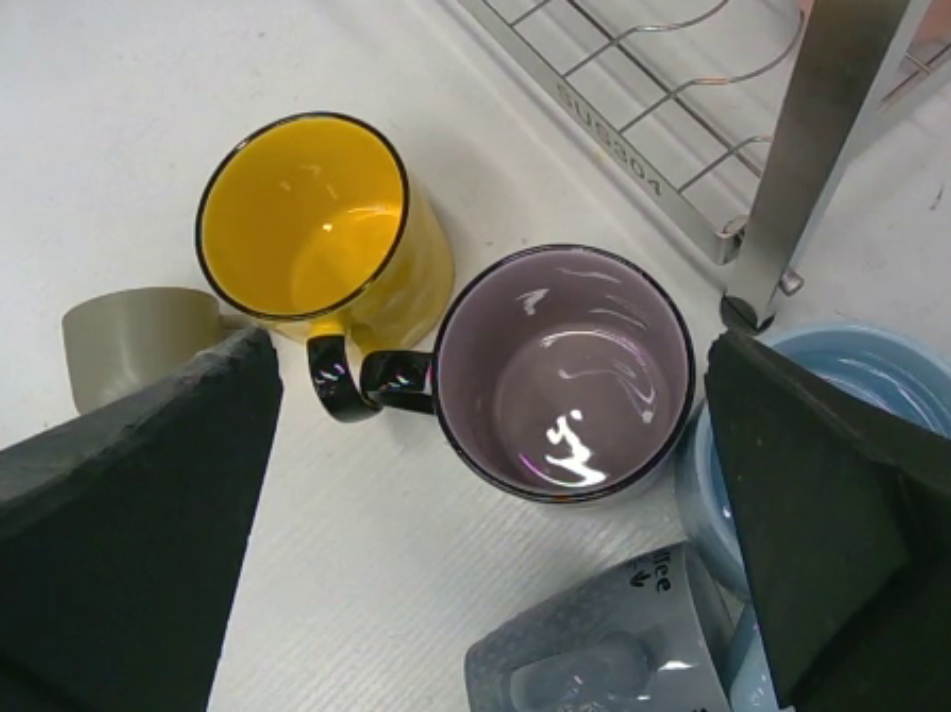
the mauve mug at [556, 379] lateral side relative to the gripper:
right
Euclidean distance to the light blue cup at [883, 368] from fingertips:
6.8 inches
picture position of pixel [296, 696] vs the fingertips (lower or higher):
lower
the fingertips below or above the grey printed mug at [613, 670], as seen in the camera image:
above
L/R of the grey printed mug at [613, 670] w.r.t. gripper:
right
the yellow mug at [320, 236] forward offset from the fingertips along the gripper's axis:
7.1 inches
